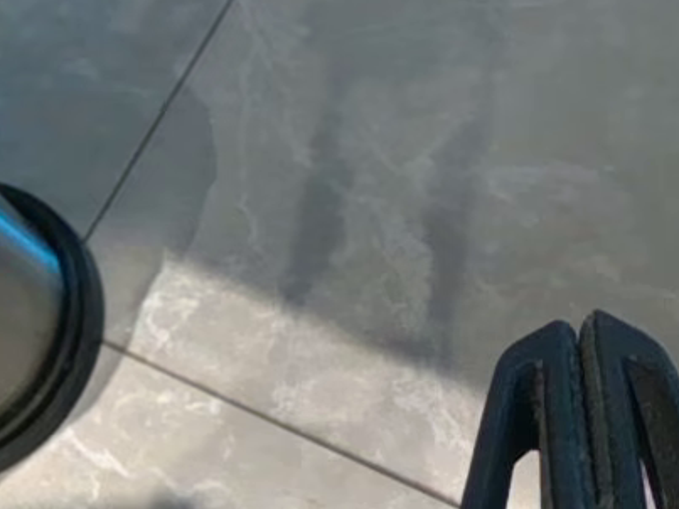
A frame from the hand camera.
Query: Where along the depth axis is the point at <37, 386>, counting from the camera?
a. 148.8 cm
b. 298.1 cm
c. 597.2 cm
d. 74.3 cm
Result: d
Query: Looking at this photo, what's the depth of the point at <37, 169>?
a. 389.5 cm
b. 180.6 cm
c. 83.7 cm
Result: c
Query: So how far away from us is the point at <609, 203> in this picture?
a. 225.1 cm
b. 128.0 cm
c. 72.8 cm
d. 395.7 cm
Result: c
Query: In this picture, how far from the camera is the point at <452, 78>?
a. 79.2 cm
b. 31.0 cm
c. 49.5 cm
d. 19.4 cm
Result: a
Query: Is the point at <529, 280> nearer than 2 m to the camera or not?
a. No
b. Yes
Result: b
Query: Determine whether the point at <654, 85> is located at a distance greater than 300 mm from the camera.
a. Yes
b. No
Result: a
